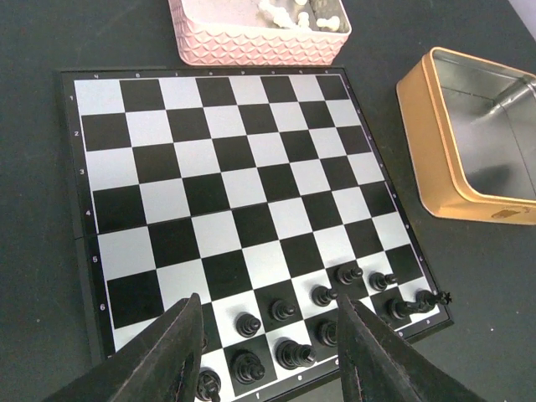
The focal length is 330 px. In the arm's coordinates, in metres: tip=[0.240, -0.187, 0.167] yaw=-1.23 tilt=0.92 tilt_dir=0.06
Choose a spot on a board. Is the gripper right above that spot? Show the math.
Board: pixel (228, 184)
Going straight down, the gripper lands at: (201, 335)
Error right in the picture ≈ 0.010 m
Error up in the picture ≈ 0.113 m
Picture right, in the arm's axes = (cos(yaw), sin(yaw)) = (cos(-1.23), sin(-1.23)) = (0.334, -0.942)
Picture up, in the arm's axes = (-sin(yaw), cos(yaw)) = (0.942, 0.334)
Move = error right × picture right + error up × picture up = 0.010 × (0.334, -0.942) + 0.113 × (0.942, 0.334) = (0.110, 0.028) m
New position = tip + move = (0.240, -0.187) + (0.110, 0.028) = (0.350, -0.159) m
Distance to move = √(0.110² + 0.028²) = 0.114 m
Lined up (within 0.02 m)? 0.114 ≥ 0.02, so no
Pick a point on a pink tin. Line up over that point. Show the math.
Pink tin: pixel (219, 33)
Going straight down, the gripper lands at: (201, 335)
Error right in the picture ≈ -0.012 m (measured in the arm's xy plane; from this camera angle, the point appears right of the landing spot)
Error up in the picture ≈ 0.244 m
Picture right, in the arm's axes = (cos(yaw), sin(yaw)) = (cos(-1.23), sin(-1.23)) = (0.334, -0.942)
Picture up, in the arm's axes = (-sin(yaw), cos(yaw)) = (0.942, 0.334)
Move = error right × picture right + error up × picture up = -0.012 × (0.334, -0.942) + 0.244 × (0.942, 0.334) = (0.226, 0.093) m
New position = tip + move = (0.240, -0.187) + (0.226, 0.093) = (0.466, -0.094) m
Distance to move = √(0.226² + 0.093²) = 0.244 m
Lined up to begin with (within 0.02 m)? 0.244 ≥ 0.02, so no
